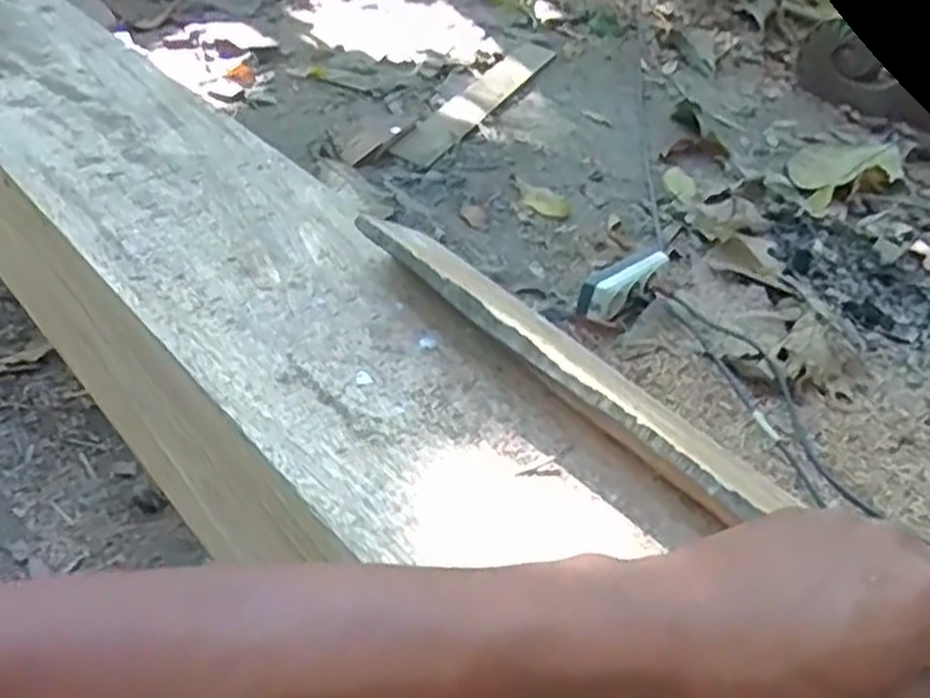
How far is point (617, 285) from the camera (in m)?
1.133
